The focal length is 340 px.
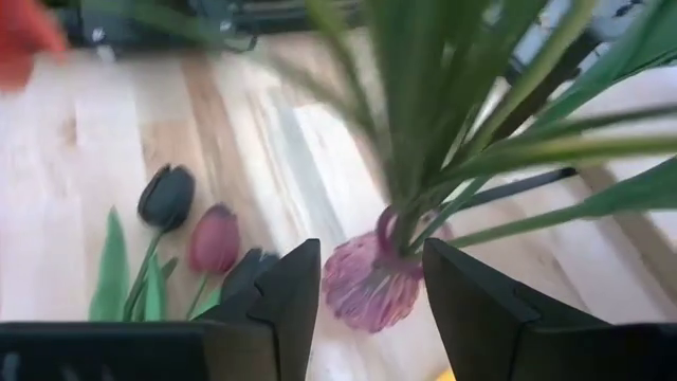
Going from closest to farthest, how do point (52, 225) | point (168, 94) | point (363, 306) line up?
point (363, 306)
point (52, 225)
point (168, 94)

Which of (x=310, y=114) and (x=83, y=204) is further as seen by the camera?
(x=310, y=114)

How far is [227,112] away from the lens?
30.8 cm

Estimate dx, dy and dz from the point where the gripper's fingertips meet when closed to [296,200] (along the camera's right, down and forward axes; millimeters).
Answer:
(-45, -11, 169)

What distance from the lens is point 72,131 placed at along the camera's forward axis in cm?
26.8

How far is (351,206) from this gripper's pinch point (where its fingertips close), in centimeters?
17.7

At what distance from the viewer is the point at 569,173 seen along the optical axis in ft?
1.18

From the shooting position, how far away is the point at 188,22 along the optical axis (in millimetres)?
323

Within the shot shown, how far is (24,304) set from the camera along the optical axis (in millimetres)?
206

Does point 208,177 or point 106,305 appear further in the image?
point 208,177

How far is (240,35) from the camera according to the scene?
1.157 ft

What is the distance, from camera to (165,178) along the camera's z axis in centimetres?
23.2

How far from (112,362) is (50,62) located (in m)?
0.37

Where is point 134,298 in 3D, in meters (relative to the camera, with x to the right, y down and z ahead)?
(-0.127, 0.067, 0.212)

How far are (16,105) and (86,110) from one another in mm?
49

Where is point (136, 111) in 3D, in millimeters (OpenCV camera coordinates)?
(-172, -68, 289)

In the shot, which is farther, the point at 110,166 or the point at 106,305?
the point at 110,166

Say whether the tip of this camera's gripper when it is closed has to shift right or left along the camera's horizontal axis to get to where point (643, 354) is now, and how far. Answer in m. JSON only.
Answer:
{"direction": "right", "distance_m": 0.023}

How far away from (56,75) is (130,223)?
0.527 ft

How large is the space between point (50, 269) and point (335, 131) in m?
0.23

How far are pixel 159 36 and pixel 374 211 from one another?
0.25 metres

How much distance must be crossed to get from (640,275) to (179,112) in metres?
0.44

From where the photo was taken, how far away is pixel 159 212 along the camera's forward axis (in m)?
0.22

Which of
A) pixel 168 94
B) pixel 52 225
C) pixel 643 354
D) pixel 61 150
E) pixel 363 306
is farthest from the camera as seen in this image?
pixel 168 94

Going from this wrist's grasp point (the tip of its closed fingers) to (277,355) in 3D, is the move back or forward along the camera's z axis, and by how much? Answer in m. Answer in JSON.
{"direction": "back", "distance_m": 0.049}

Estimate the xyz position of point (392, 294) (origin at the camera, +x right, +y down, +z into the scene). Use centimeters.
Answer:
(3.0, 5.7, 19.1)

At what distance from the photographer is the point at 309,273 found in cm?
8.3
